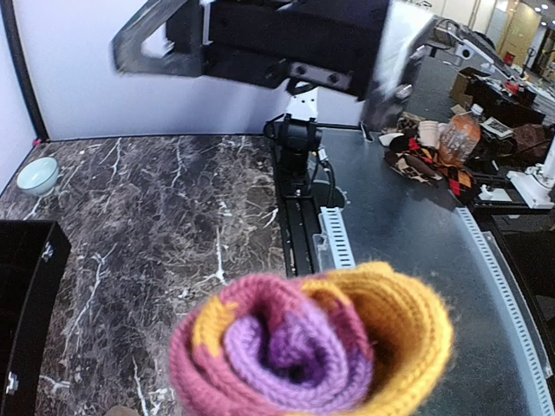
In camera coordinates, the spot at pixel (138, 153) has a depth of 689 millimetres.
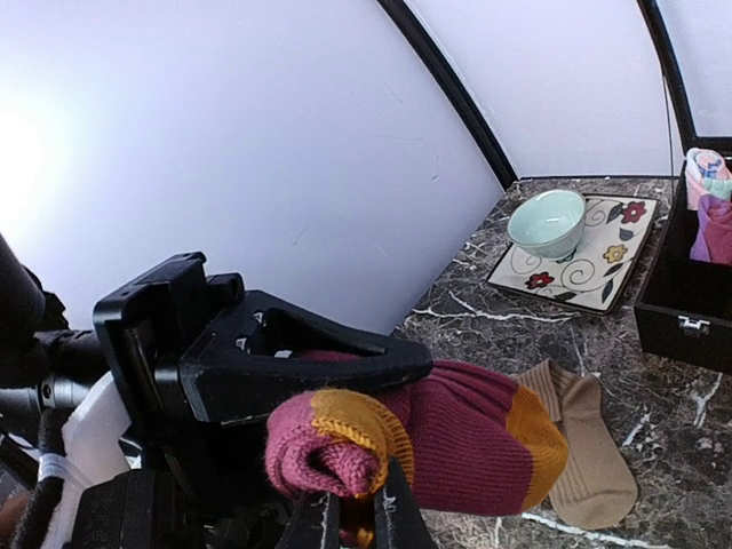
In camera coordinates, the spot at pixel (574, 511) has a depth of 259 millimetres.
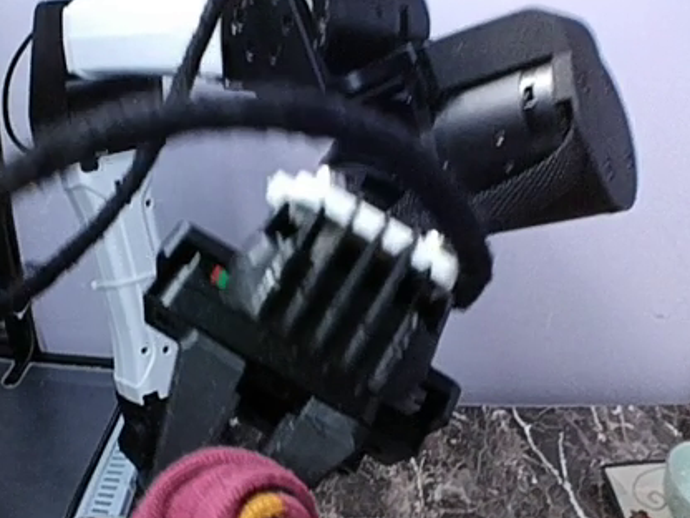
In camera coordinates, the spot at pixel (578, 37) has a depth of 157 millimetres.
